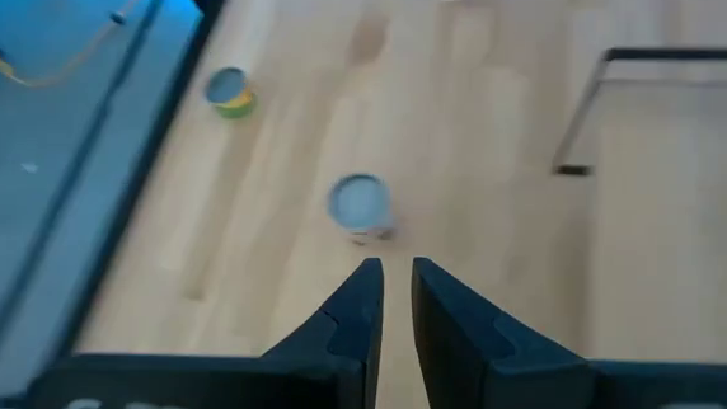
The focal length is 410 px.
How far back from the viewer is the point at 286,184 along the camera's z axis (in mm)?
516

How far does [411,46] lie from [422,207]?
0.782ft

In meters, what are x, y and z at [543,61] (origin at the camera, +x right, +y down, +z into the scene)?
(0.221, -0.176, 0.508)

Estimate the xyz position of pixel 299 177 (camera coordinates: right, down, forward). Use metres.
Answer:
(-0.081, -0.034, 0.517)

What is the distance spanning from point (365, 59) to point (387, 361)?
1.288 feet

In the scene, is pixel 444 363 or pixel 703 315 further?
pixel 703 315

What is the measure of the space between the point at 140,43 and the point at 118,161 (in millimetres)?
725

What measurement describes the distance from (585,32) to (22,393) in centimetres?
79.0

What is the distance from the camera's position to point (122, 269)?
0.517m

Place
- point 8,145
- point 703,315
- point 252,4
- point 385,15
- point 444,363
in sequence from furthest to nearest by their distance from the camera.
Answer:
1. point 8,145
2. point 252,4
3. point 385,15
4. point 703,315
5. point 444,363

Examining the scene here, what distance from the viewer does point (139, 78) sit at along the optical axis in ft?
6.497

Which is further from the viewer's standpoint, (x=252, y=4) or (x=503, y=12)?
(x=252, y=4)

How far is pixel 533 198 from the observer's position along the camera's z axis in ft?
1.455

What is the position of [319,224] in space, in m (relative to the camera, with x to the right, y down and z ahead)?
(-0.052, 0.023, 0.486)

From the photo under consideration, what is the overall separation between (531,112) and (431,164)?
0.434 ft

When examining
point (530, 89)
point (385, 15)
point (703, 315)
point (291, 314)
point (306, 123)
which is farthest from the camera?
point (385, 15)

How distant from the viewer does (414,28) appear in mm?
572

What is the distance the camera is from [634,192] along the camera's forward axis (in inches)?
11.05

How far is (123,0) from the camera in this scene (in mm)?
2275

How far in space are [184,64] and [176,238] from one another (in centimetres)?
28.1

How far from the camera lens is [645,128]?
297mm

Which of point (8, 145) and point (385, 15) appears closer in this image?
point (385, 15)

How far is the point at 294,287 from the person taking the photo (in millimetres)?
461
